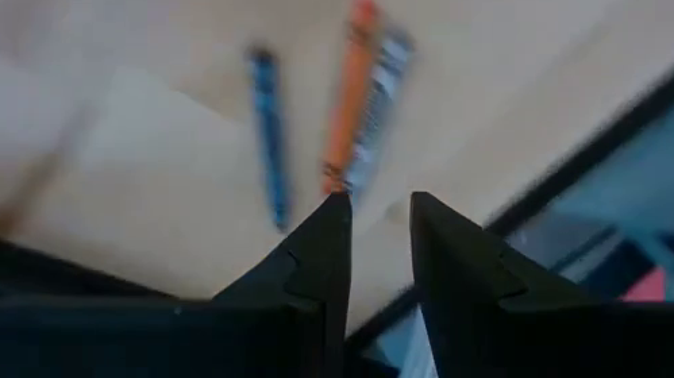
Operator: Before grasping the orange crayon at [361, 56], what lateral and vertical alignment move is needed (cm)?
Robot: left 0.4 cm, up 2.8 cm
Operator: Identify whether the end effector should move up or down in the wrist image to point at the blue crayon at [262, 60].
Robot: up
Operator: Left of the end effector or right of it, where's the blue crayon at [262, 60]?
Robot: left
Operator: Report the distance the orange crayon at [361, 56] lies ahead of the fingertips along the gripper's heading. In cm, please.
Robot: 6.9 cm
